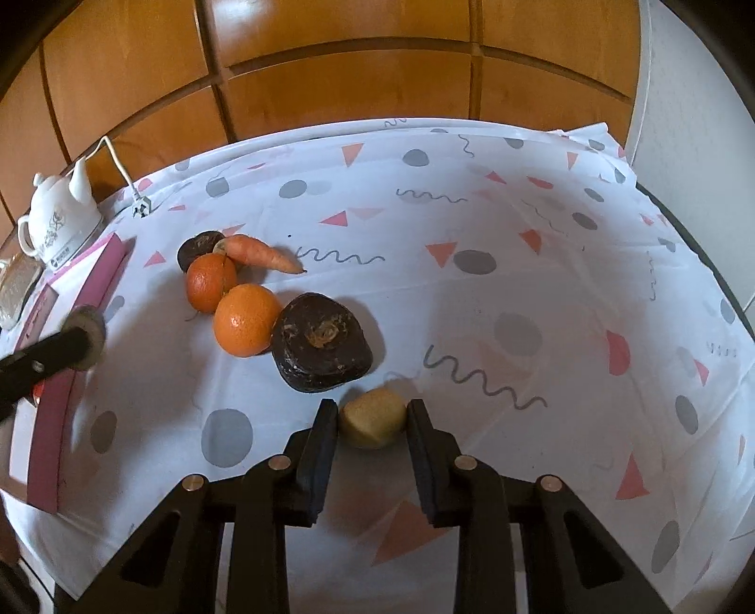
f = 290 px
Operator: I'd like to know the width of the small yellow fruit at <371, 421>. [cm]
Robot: 2.8 centimetres
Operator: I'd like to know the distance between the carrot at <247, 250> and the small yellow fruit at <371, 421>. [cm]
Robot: 13.7 centimetres
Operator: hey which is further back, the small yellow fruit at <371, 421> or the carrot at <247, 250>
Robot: The carrot
